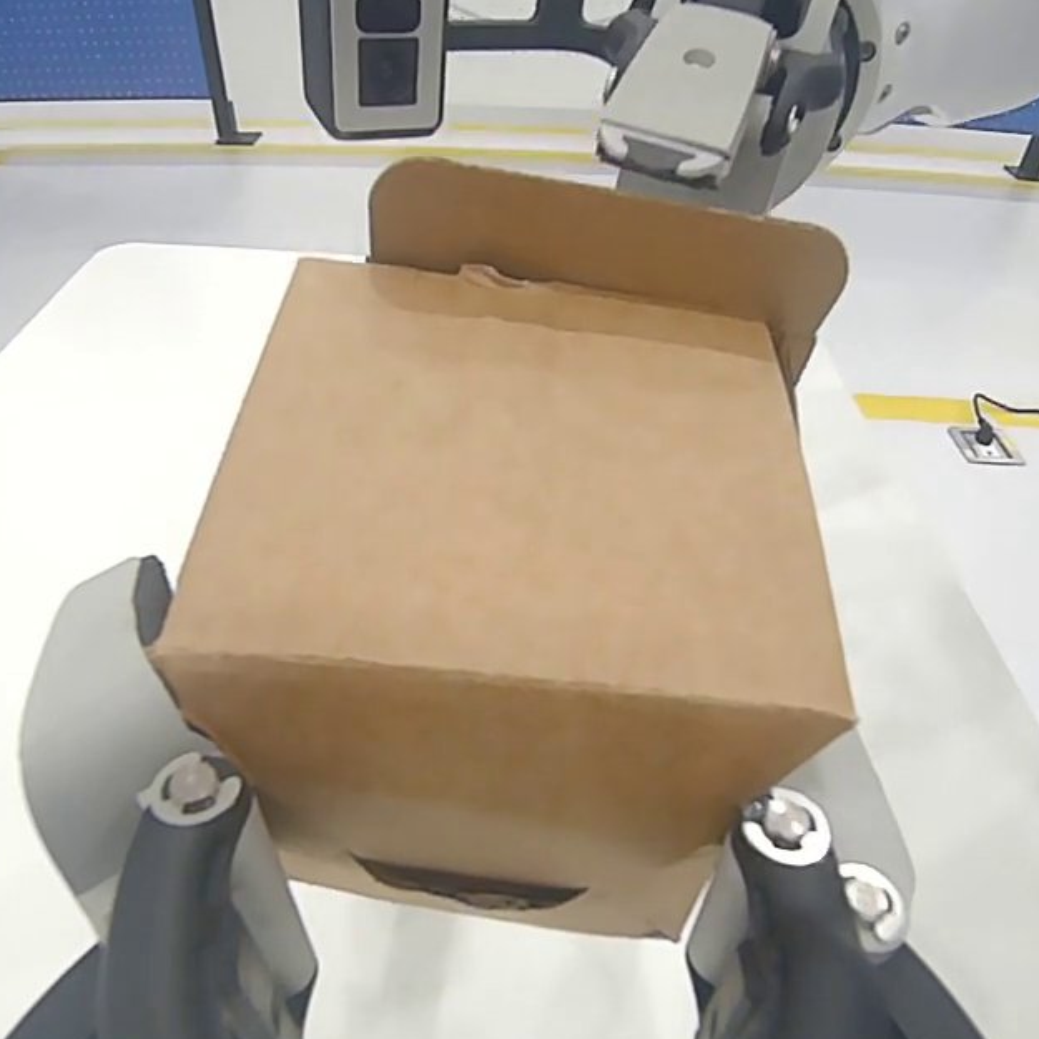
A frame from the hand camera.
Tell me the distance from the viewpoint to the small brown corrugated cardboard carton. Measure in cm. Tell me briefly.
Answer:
That's 8.8 centimeters.
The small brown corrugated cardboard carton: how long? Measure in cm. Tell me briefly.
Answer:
Roughly 10.9 centimeters at its longest.
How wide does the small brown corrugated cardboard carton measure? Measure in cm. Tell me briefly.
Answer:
That'd be about 7.3 centimeters.
